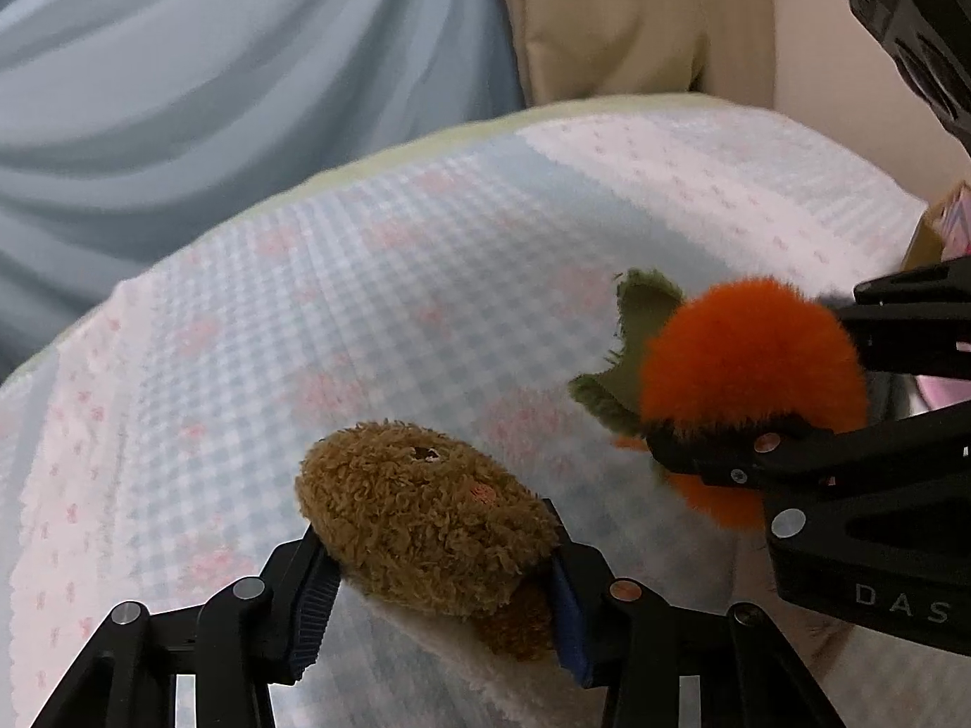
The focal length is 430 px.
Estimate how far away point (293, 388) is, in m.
0.227
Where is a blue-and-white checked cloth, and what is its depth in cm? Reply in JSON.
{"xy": [270, 334], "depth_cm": 26.2}
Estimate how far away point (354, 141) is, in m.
0.597
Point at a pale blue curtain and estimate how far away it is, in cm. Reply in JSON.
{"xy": [158, 108], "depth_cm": 40.3}
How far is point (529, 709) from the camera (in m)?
0.097
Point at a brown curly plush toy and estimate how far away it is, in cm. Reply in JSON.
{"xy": [425, 524], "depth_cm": 9.6}
